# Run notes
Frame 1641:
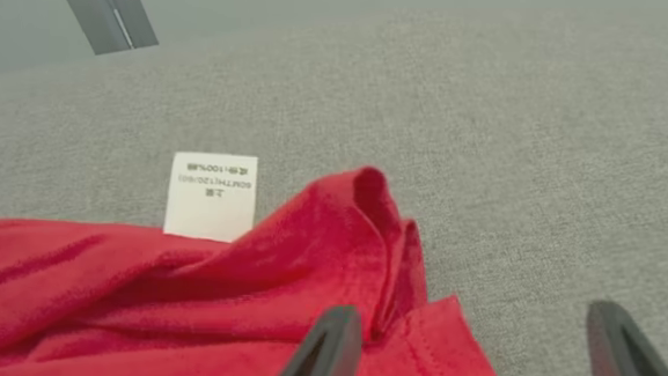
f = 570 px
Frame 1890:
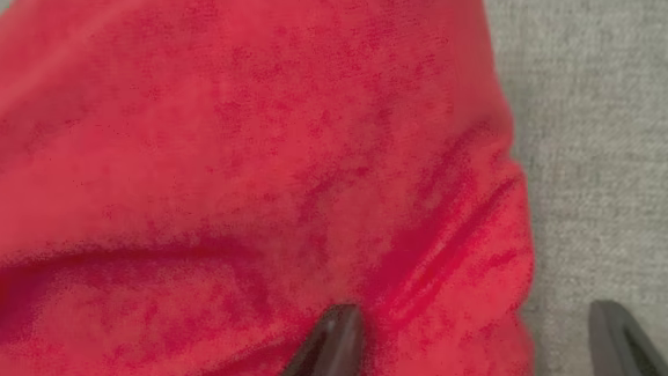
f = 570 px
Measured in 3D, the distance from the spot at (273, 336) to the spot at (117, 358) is 2.8 cm.
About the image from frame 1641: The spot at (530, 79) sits 29.4 cm from the camera.
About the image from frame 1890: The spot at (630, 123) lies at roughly 10.8 cm from the camera.
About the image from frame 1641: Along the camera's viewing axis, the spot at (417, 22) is 39.2 cm out.
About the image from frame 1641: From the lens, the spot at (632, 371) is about 7.7 cm away.
